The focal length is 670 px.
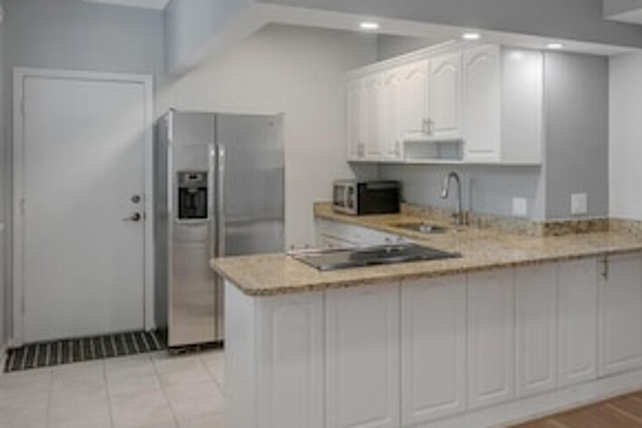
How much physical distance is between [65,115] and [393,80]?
2610 mm

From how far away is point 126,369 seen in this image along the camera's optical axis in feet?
16.7

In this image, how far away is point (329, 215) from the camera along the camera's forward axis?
6.26 meters

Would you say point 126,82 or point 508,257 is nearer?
point 508,257

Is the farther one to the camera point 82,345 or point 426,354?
point 82,345

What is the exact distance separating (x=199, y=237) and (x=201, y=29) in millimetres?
1788

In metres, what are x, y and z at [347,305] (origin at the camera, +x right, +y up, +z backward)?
(0.15, -0.43, -3.23)

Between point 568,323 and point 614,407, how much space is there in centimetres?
58

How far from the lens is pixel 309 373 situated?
3185 millimetres

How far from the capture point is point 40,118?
5805mm

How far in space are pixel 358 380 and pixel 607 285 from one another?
168 cm

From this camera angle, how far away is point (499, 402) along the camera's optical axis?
359 centimetres

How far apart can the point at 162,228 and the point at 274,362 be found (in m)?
3.07

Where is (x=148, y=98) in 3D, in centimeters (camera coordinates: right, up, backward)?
(-138, 99, -605)

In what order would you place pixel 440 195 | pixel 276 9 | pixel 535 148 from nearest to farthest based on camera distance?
1. pixel 276 9
2. pixel 535 148
3. pixel 440 195

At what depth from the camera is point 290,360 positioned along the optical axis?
10.3ft

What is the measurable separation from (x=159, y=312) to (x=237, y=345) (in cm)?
283

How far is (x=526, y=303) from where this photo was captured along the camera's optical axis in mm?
3624

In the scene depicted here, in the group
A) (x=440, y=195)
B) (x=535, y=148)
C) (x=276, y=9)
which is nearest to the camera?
(x=276, y=9)

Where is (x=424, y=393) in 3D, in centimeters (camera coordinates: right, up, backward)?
(54, -91, -342)

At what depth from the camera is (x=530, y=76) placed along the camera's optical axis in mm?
4057

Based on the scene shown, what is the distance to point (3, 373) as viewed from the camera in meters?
5.20

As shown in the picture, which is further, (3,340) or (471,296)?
(3,340)
